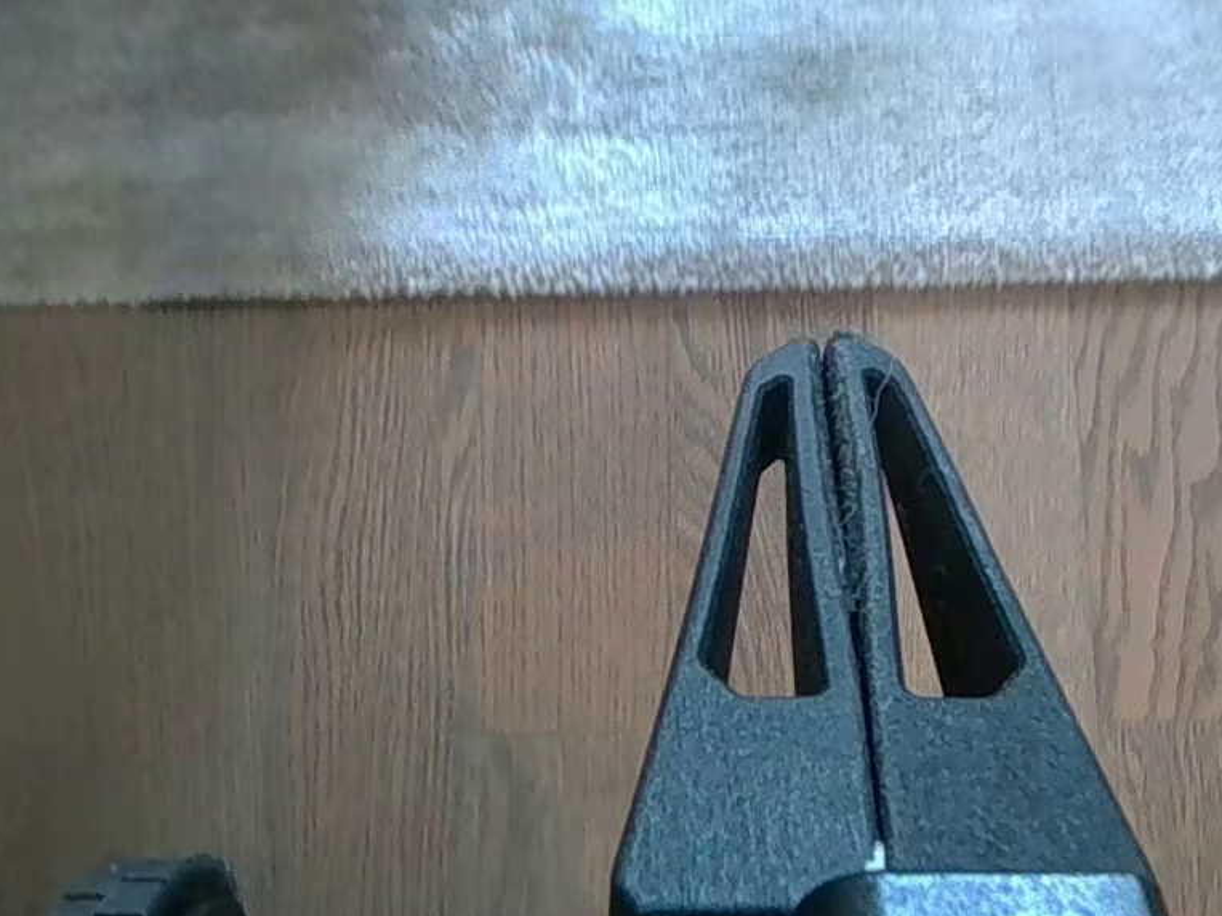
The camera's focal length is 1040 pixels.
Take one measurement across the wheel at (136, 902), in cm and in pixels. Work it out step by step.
True size ≈ 9.8 cm
Edge pixels: (59, 905), (241, 900)
Size in the image = √((241 − 59)² + (905 − 900)²) = 182 px
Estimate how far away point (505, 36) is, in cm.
66.7
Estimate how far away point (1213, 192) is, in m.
0.65
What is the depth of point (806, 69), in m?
0.66
